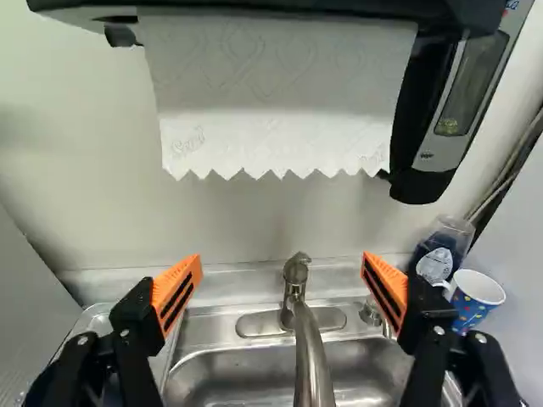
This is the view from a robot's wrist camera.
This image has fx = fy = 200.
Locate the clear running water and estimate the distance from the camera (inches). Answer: Not in frame
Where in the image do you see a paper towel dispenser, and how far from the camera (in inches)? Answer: (431, 119), 10.7 inches
